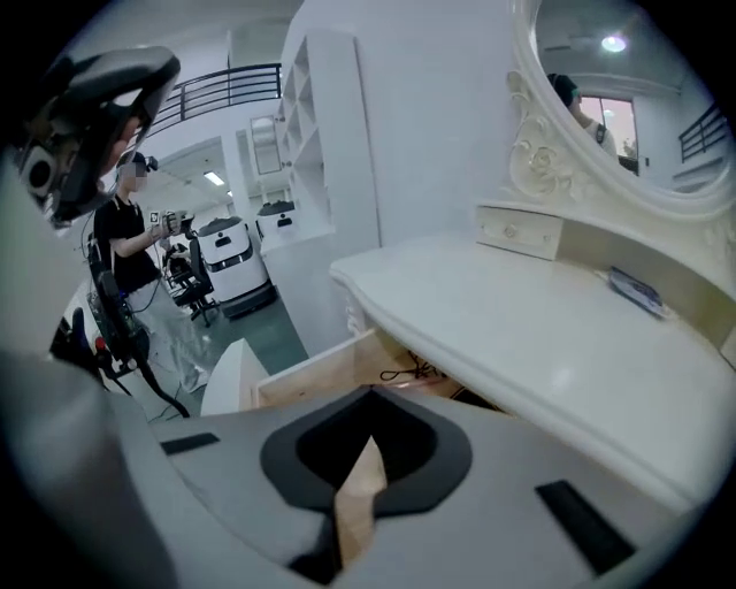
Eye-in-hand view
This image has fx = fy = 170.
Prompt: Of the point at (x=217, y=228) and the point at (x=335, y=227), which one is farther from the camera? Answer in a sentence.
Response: Between the point at (x=335, y=227) and the point at (x=217, y=228), the greater distance from the camera belongs to the point at (x=217, y=228).

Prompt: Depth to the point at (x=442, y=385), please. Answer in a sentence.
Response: The distance between the camera and the point at (x=442, y=385) comes out to 21.8 cm.

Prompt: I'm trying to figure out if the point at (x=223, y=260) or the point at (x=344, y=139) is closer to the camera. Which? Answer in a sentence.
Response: Of the point at (x=223, y=260) and the point at (x=344, y=139), nearest the camera position is the point at (x=344, y=139).

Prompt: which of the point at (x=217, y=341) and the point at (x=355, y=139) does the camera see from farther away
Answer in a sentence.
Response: Of the point at (x=217, y=341) and the point at (x=355, y=139), the more distant from the viewpoint is the point at (x=217, y=341).

